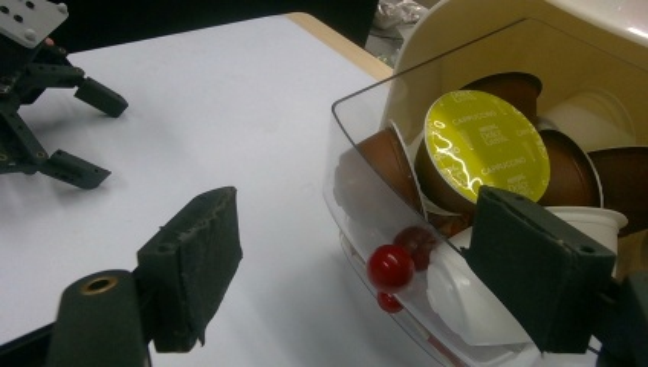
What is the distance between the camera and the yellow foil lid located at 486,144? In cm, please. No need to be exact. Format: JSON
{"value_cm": 15}

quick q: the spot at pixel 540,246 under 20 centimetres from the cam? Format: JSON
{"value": true}

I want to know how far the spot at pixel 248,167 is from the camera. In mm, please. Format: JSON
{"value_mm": 315}

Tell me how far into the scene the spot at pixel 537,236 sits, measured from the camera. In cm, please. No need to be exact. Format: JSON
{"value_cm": 7}

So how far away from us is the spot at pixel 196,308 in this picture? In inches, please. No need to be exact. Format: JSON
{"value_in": 3}

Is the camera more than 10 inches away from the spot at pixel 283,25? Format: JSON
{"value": true}

